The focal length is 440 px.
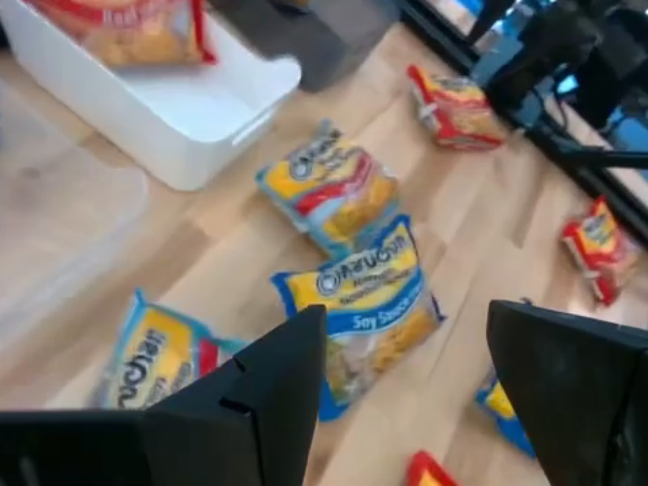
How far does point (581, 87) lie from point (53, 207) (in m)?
2.367

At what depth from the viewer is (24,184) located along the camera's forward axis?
32.9cm

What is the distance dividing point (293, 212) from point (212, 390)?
0.330m

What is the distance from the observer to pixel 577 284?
1.830ft

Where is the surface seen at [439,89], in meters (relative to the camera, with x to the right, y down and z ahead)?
(0.152, -0.201, 0.561)

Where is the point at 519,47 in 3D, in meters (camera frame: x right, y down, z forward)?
(0.283, -0.283, 0.608)

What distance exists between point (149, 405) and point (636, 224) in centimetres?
76.0

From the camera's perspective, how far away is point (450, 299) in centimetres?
44.8

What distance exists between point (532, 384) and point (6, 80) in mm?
427

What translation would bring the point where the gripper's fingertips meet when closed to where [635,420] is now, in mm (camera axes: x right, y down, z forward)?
(20, 3, -55)

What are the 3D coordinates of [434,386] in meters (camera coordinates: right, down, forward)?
(0.101, 0.131, 0.389)

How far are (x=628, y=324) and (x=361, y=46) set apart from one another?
52.5cm

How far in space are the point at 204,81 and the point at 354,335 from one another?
282 millimetres

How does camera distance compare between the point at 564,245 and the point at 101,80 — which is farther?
the point at 564,245

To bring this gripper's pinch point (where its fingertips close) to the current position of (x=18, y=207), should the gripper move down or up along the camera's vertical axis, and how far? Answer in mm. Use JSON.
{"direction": "up", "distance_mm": 45}

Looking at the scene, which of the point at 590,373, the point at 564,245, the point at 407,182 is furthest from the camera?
the point at 564,245

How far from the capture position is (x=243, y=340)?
342 mm

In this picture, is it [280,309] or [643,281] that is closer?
[280,309]

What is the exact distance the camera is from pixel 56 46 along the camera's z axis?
1.047 ft

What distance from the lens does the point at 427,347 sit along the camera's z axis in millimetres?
407

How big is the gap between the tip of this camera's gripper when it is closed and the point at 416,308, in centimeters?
26.6

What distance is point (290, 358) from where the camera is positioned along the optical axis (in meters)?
0.074

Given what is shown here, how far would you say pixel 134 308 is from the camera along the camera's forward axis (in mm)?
290

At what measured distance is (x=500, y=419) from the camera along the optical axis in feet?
1.303

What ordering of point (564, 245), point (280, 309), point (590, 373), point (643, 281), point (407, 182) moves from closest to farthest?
point (590, 373)
point (280, 309)
point (407, 182)
point (564, 245)
point (643, 281)

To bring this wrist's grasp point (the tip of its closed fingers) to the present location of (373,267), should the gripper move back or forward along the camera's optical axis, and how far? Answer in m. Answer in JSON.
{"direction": "forward", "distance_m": 0.241}

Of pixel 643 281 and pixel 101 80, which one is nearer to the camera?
pixel 101 80
